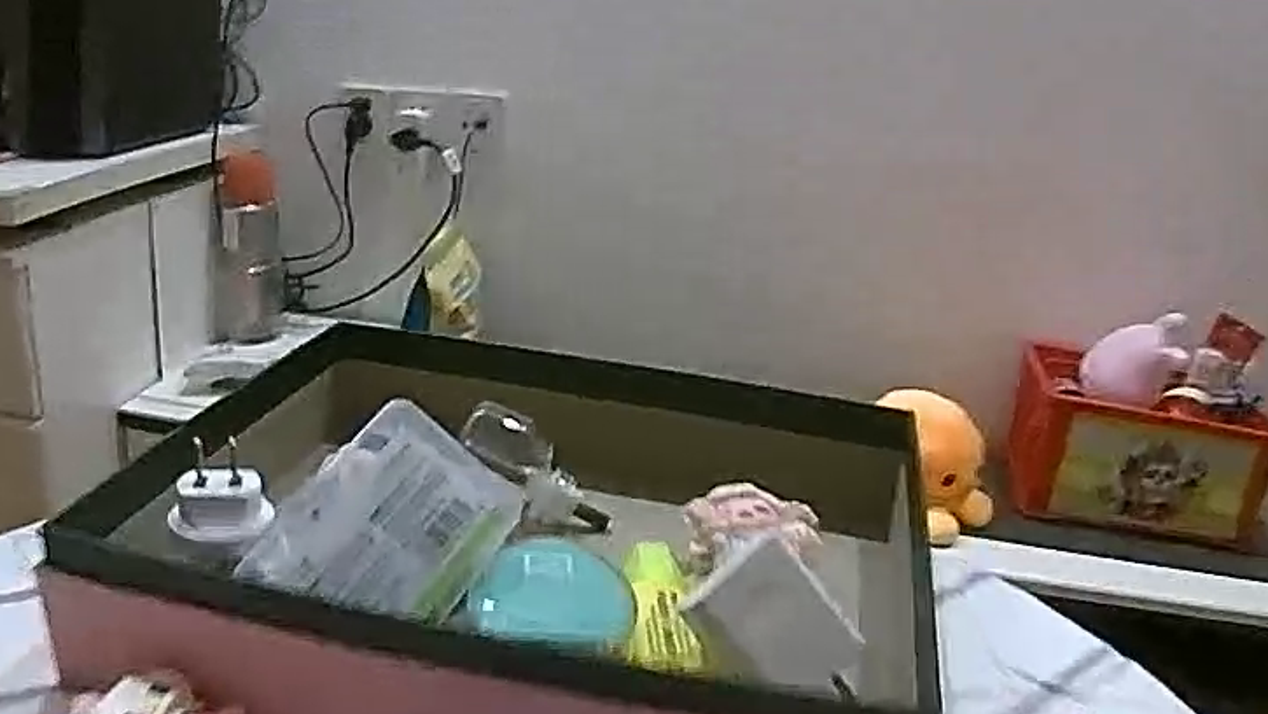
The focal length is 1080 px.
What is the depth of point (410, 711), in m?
0.29
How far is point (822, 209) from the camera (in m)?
1.36
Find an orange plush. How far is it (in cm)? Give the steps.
Location: (955, 478)
Edges: (920, 391), (971, 529)
Size in the image = sqrt((971 - 920)^2 + (529 - 391)^2) = 147 px
Actual size: about 16.9 cm
Depth = focal length * actual size / size in the image = 1080 * 16.9 / 147 = 124.2 cm
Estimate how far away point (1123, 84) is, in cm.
121.9
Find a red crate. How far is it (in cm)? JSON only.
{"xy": [1100, 462], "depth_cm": 120.0}
